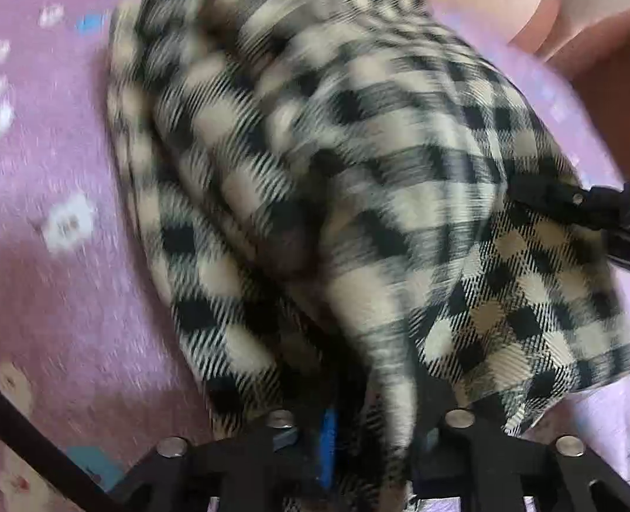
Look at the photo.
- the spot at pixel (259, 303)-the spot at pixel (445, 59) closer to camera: the spot at pixel (259, 303)
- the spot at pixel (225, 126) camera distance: 0.120 m
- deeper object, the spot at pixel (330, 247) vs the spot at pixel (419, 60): the spot at pixel (419, 60)
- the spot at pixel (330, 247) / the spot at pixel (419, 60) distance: 0.110 m
